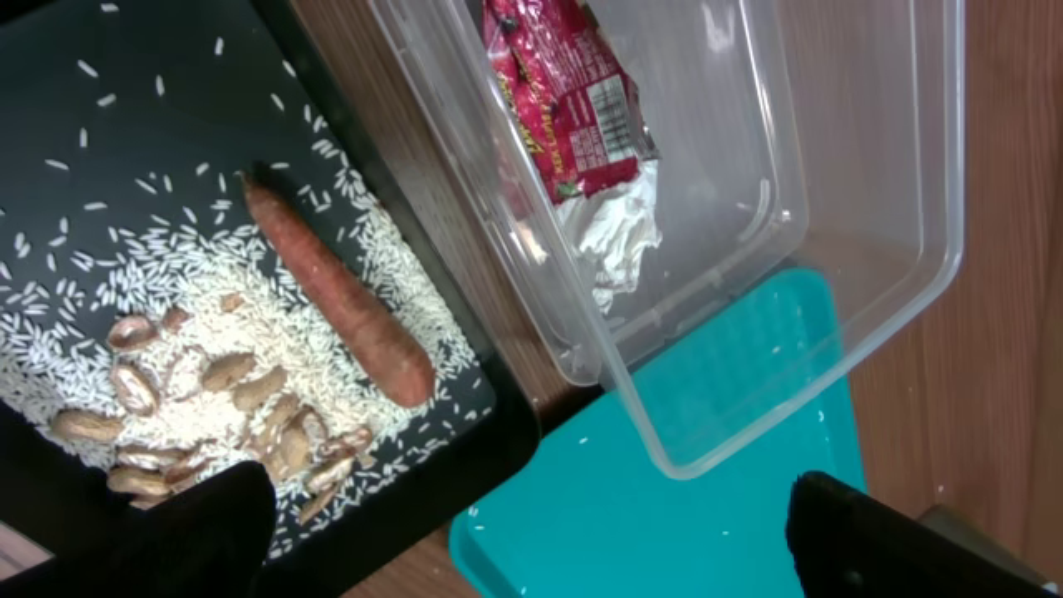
> Estimate the camera-relative 3D coordinates of the carrot. Units: mm. Axes: x right, y down, z forward.
(-65, 24, 246)
